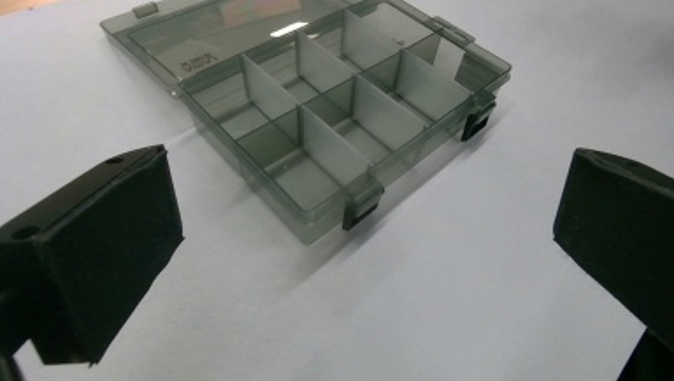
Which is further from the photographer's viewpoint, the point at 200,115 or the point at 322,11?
the point at 322,11

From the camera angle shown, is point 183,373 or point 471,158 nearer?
point 183,373

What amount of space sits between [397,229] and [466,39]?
0.171 m

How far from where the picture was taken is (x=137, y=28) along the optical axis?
32.9 cm

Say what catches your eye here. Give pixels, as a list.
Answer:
- clear box (308,99)

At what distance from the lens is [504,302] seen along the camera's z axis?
0.703ft

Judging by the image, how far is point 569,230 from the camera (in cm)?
8.4

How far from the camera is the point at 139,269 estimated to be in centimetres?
7.5

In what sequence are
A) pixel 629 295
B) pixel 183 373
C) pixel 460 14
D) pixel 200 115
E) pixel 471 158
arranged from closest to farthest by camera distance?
1. pixel 629 295
2. pixel 183 373
3. pixel 200 115
4. pixel 471 158
5. pixel 460 14

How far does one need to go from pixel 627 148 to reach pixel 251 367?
317 millimetres

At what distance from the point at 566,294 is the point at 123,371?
9.48 inches

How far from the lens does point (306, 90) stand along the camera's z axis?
0.305 m

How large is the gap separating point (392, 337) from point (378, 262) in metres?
0.043

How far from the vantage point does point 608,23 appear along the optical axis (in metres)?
0.402

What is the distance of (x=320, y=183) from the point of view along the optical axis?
0.252 meters

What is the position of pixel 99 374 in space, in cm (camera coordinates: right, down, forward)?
(-11.2, 8.7, 17.9)

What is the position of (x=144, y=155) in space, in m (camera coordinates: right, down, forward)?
(-0.040, -0.007, 0.079)

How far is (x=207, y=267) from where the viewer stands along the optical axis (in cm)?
21.4
